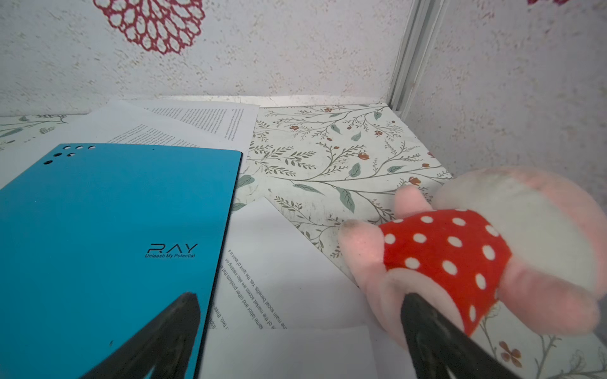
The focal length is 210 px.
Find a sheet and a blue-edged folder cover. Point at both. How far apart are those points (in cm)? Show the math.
Sheet: at (291, 353), depth ≈ 14.8 cm
Blue-edged folder cover: at (114, 216), depth ≈ 21.4 cm
Offset across the image ≈ 20.0 cm
Depth offset = 21.4 − 14.8 = 6.6 cm
Distance = √(offset across the image² + depth offset²) = √(20.0² + 6.6²) = 21.1 cm
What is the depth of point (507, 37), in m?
0.271
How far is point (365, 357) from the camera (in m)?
0.148
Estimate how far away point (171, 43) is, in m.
0.378
